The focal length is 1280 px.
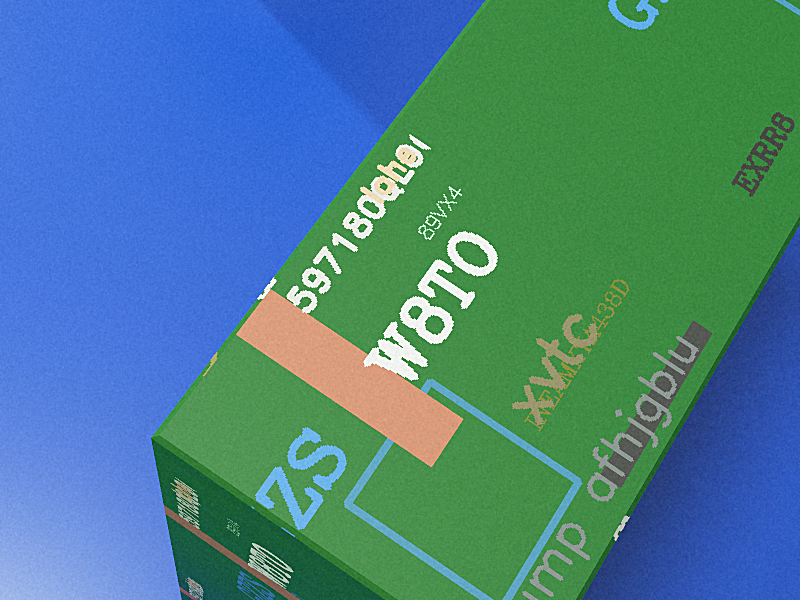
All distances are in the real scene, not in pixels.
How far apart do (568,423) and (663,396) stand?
0.01m

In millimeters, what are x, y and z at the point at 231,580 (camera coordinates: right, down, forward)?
(-32, 54, 244)

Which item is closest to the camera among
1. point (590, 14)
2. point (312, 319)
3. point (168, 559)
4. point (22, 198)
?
point (312, 319)

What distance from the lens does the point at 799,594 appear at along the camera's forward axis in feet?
1.28

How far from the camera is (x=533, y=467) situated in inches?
6.84

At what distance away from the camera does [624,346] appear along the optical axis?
182mm

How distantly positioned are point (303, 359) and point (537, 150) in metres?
0.05

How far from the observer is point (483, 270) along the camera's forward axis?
0.599ft

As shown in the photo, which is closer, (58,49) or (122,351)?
(122,351)

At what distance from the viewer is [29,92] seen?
413 millimetres

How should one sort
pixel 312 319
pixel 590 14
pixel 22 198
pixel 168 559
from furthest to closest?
1. pixel 22 198
2. pixel 168 559
3. pixel 590 14
4. pixel 312 319

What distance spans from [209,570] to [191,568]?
17 millimetres

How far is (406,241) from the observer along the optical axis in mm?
183

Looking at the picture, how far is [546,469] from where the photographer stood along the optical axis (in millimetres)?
174

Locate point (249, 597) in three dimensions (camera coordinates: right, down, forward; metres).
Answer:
(-0.029, 0.058, 0.249)

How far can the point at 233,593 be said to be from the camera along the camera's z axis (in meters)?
0.26

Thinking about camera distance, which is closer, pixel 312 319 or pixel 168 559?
pixel 312 319

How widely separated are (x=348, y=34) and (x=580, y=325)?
0.28 metres

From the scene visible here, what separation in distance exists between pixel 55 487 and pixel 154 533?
0.03 metres

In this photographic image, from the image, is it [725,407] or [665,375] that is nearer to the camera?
[665,375]

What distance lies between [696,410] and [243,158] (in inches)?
6.58

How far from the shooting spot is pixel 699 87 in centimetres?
19.8

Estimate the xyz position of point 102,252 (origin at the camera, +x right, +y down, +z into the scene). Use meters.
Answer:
(-0.093, -0.015, 0.398)
